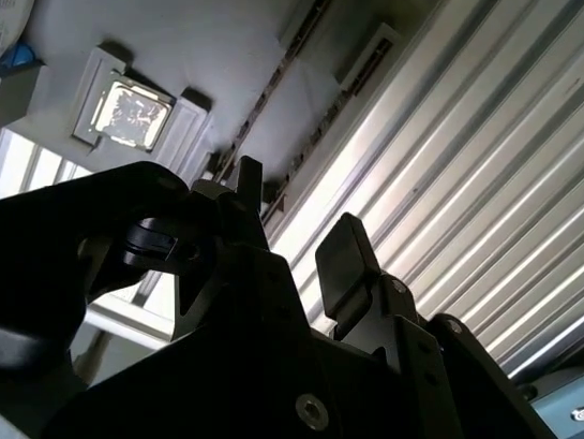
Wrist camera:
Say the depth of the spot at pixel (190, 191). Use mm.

About 114 millimeters

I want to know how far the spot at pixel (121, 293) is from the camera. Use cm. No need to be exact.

About 31 centimeters

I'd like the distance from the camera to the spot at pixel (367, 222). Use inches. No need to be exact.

About 11 inches

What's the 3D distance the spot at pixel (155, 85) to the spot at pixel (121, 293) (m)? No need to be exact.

About 0.16 meters

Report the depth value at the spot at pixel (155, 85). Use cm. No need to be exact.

About 23 centimeters

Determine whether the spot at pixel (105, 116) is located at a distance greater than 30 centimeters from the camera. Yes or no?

No

